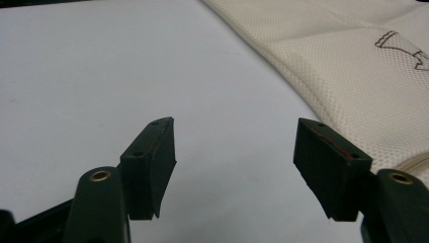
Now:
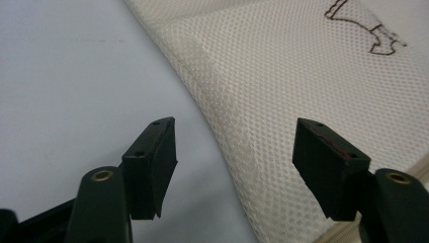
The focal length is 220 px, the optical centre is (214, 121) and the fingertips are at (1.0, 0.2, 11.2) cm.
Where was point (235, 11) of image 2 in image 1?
[315, 38]
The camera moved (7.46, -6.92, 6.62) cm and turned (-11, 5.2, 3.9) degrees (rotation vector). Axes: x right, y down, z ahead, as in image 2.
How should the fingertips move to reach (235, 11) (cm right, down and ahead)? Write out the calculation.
Same point in image 1: (315, 38)
Lens distortion: small
Without the rotation = (315, 38) rotated by (11, -5.2, -3.9) degrees = (293, -17)
Parallax in x = 293 - 235 = 58 px
Pixels from centre = 293 - 214 = 79 px
Depth = (focal length · move right - pixels from centre · move ahead) / parallax = (220 · 7.46 - 79 · 6.62) / 58 = (1641.2 - 522.98) / 58 = 1118.22 / 58 = 19.3 cm
Right of the camera = (x - centre x) · depth / focal length = (235 - 214) · 19.3 / 220 = 1.8 cm
Down from the camera = (y - centre y) · depth / focal length = (11 - 121) · 19.3 / 220 = -9.7 cm
Offset = (right, down, depth) - fingertips = (1.8, -9.7, 19.3) - (1.0, 0.2, 11.2) = (0.8, -9.9, 8.1) cm
Would the fingertips close on that exact spot? no
